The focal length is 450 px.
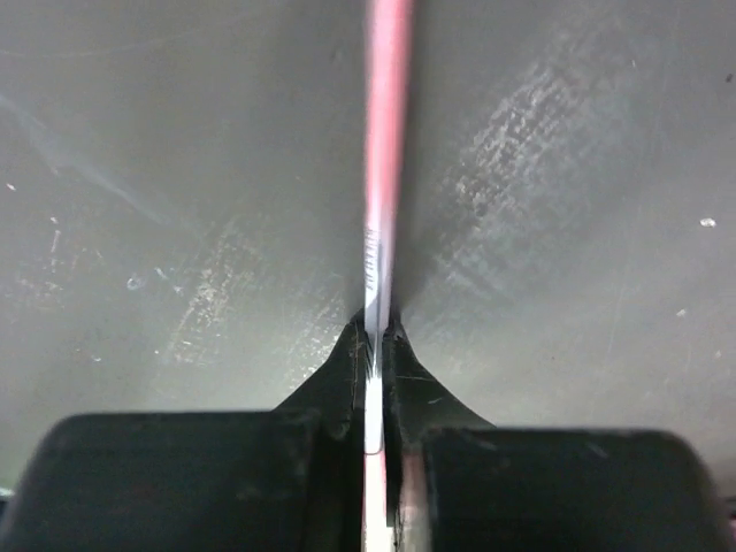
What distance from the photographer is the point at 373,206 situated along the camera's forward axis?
120 millimetres

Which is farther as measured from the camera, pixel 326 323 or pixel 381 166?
pixel 326 323

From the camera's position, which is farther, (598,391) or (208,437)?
(598,391)

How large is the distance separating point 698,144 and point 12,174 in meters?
0.17

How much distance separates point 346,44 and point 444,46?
2.1 cm

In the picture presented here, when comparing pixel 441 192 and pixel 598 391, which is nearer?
pixel 441 192

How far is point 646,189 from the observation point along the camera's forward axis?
116 mm

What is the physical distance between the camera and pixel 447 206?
0.395ft

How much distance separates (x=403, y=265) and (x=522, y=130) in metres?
0.05

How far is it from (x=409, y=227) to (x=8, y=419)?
191 millimetres

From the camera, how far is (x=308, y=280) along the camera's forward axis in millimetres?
137

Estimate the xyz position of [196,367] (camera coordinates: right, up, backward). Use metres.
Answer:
(-0.065, -0.033, -0.164)

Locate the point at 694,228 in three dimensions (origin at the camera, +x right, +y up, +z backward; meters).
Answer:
(0.089, 0.013, -0.123)

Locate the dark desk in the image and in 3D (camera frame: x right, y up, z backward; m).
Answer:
(173, 174), at (-0.052, 0.027, -0.116)

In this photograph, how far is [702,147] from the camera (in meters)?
0.11

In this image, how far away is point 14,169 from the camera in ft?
0.38

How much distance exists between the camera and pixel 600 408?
175 millimetres

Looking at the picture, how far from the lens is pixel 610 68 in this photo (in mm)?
98
